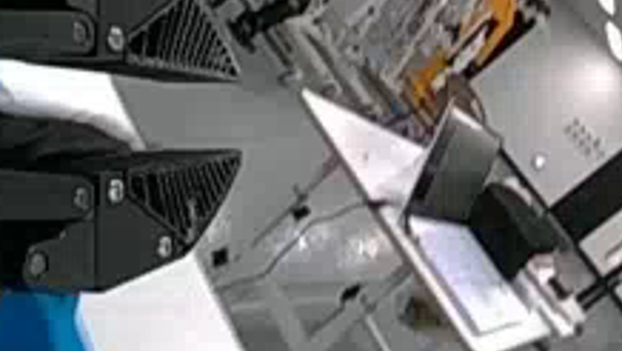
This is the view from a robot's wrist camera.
**Question:** The spot at 198,315: more than 2 ft from the lens or not?
**Answer:** no

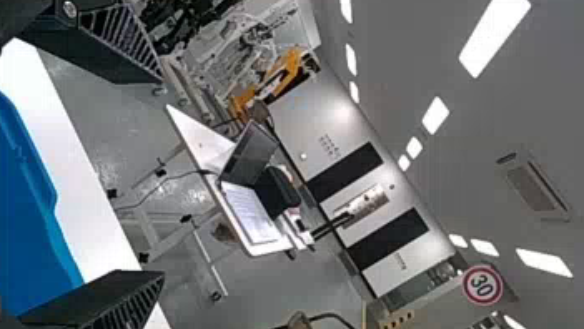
**Question:** The spot at 335,135: more than 20 ft from the lens or not?
**Answer:** yes

